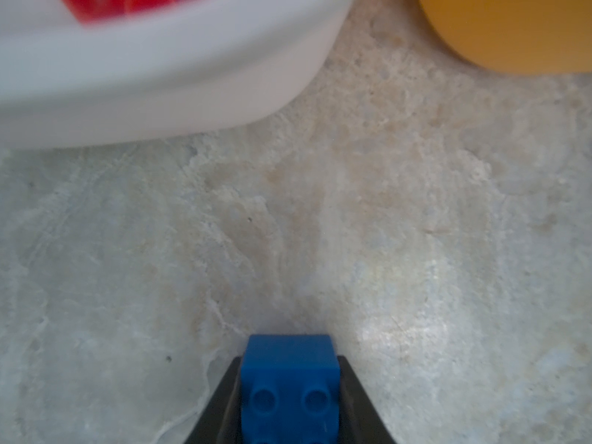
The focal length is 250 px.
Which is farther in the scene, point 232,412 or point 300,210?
point 300,210

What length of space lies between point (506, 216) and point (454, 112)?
41mm

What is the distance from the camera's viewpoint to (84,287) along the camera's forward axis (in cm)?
9.4

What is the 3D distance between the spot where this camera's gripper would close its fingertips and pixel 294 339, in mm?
11

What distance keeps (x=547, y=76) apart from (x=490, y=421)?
0.126 m

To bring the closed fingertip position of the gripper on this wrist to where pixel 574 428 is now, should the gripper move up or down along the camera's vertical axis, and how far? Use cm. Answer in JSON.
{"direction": "down", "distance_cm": 2.7}

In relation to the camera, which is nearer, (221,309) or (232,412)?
(232,412)

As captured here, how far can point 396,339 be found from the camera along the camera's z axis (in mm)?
99

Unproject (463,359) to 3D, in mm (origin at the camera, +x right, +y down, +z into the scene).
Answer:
(67, 52, 100)

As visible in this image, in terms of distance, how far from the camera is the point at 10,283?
0.093 meters

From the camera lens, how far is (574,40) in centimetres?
6.4

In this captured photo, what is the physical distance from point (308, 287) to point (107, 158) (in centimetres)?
8.7

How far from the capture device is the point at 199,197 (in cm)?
9.2

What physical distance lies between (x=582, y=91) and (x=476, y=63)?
0.148ft

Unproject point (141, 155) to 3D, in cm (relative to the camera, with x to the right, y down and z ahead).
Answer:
(-5.7, -2.3, 9.0)

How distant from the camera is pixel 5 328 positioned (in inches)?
3.71

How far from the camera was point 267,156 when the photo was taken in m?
0.092

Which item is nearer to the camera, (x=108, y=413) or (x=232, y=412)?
(x=232, y=412)

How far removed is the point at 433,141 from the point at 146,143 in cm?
10.5

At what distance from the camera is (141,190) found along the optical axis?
0.300 feet

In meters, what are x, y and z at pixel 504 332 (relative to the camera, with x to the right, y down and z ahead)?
(0.082, 0.041, 0.100)

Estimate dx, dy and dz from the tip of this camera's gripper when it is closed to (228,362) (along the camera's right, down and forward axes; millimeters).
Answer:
(-23, 0, 5)

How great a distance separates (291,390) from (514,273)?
0.093 meters

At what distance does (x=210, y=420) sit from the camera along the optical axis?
62 millimetres

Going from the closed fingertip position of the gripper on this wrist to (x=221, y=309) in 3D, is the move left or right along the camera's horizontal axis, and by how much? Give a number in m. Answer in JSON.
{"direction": "left", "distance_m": 0.025}
